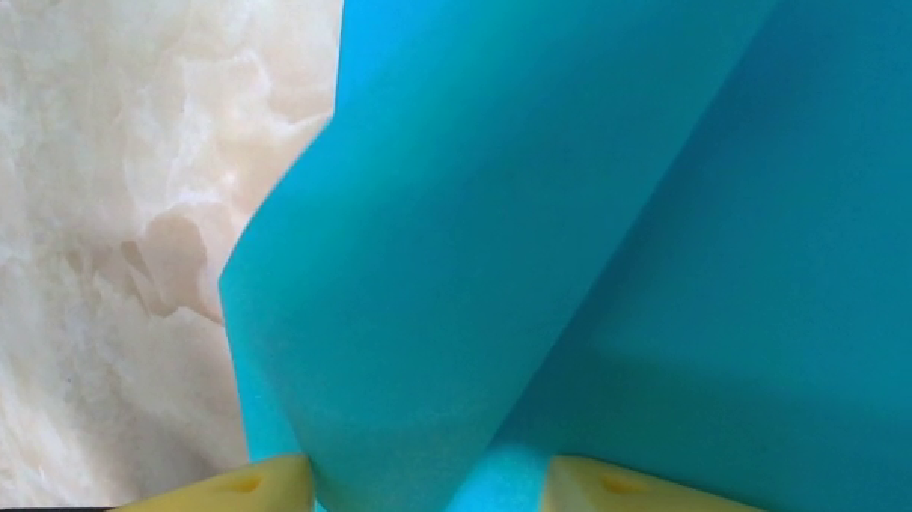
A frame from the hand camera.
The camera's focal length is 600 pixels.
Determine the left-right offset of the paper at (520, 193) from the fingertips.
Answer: Looks like 1.1 cm right.
